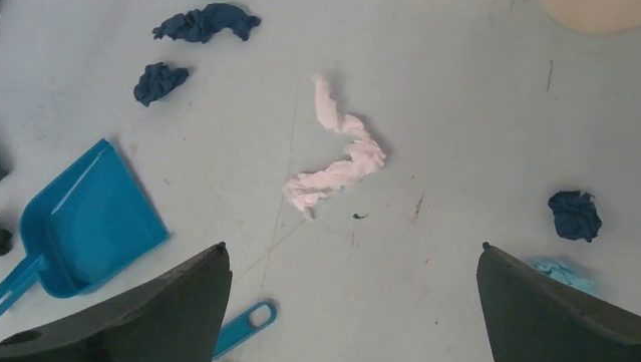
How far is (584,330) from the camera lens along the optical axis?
75 mm

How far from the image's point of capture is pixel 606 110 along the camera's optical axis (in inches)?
11.59

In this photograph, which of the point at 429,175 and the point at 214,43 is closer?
the point at 429,175

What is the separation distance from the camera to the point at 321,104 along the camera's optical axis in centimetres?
36.2

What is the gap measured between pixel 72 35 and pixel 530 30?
0.475 m

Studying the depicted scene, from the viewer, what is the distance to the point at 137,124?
1.450 ft

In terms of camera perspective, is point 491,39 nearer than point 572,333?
No

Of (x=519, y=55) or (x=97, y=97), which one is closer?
(x=519, y=55)

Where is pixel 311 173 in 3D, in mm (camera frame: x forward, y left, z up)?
(359, 6, 5)

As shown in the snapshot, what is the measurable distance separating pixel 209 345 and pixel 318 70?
0.300m

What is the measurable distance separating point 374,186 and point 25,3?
0.496 metres

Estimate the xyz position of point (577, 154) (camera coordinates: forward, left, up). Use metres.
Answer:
(0.293, -0.183, 0.019)

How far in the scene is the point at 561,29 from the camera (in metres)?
0.322

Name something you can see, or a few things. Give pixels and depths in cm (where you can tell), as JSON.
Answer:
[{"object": "light blue scrap", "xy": [561, 273]}, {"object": "navy scrap", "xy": [574, 215], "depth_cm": 27.2}]

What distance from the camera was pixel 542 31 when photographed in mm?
327

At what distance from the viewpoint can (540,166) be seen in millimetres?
300

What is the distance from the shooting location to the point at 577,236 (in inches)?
10.60

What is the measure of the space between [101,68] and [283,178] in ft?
0.836
